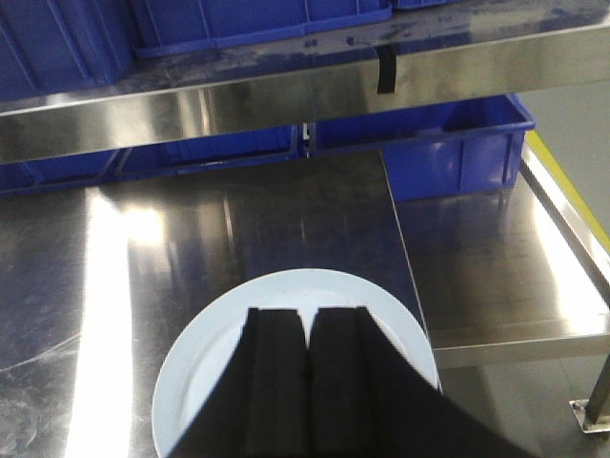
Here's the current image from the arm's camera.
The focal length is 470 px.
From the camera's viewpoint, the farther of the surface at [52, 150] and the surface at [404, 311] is the surface at [52, 150].
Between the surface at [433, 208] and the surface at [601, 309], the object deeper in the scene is the surface at [433, 208].
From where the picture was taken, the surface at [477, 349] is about 78.0 centimetres away.
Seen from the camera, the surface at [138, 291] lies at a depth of 42.2 centimetres.
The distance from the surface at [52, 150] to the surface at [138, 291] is 23.3 centimetres.
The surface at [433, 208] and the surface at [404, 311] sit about 79.0 centimetres from each other.
